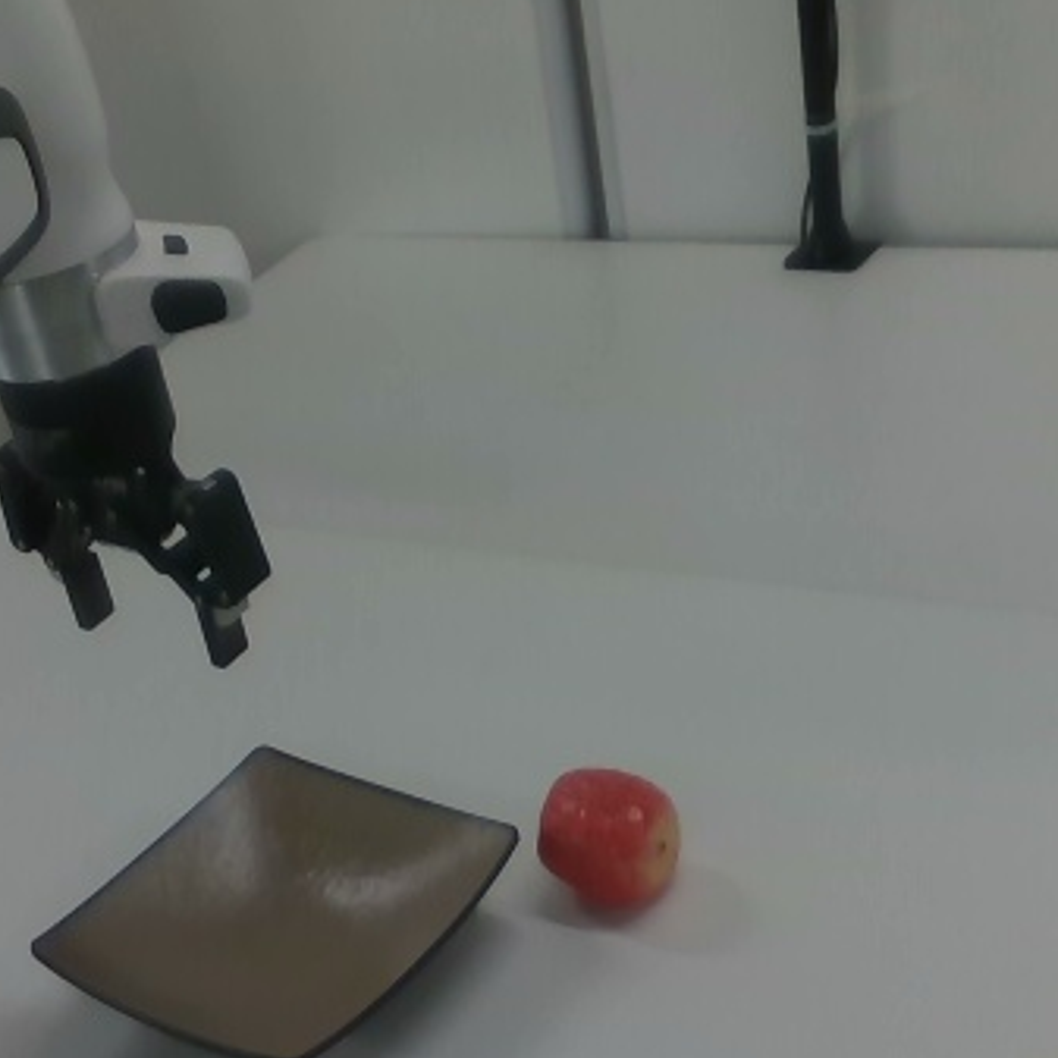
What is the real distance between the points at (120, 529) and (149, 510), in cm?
1.8
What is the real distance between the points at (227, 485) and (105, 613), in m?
0.148
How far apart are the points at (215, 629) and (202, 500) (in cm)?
7.9
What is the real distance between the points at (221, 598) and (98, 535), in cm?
7.6
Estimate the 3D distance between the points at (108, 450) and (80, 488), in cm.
5.4
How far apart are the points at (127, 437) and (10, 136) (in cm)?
16.1
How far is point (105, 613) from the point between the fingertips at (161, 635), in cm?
4.3
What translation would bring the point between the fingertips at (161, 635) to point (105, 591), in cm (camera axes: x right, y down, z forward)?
-3.2, -2.3, 2.2
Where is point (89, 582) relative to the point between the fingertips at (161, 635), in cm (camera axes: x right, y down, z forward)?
-3.8, -2.7, 1.1
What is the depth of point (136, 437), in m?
0.865
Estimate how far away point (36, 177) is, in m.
0.759
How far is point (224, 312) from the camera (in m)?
0.840
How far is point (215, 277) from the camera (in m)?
0.830
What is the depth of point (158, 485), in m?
0.879
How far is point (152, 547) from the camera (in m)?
0.892
